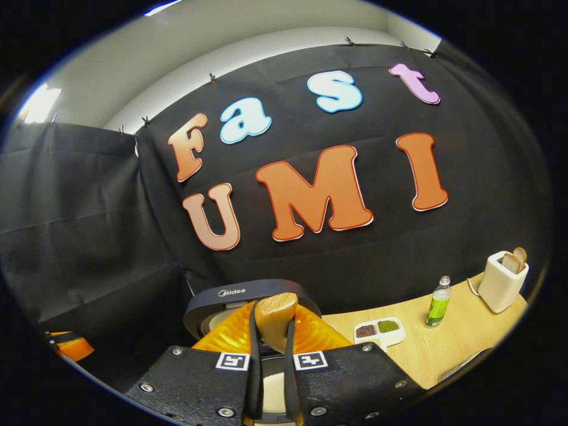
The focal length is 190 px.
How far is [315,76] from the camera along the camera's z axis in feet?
1.886

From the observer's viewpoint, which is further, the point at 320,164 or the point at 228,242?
the point at 228,242

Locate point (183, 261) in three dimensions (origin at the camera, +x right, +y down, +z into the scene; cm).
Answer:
(-55.7, 31.0, 92.5)

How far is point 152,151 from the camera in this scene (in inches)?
33.98

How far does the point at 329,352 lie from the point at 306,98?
31.17 inches

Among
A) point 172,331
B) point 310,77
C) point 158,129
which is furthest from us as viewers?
point 158,129

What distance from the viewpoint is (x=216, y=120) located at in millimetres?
725

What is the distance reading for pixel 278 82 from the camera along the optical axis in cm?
62.5

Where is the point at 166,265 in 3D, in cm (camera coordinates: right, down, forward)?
(-62.1, 32.1, 83.6)

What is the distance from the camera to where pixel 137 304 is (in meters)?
0.570

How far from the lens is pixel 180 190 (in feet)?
2.751

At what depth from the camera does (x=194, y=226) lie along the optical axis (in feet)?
2.814

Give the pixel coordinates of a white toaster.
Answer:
[501,278]

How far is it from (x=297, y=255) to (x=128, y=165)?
43.14 inches

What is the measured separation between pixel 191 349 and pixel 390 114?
2.660 feet

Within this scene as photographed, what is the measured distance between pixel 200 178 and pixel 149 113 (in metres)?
0.719

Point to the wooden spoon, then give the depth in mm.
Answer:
(275, 316), 102 mm

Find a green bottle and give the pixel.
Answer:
(438, 303)

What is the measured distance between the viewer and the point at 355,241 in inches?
24.86

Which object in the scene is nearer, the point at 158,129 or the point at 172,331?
the point at 172,331
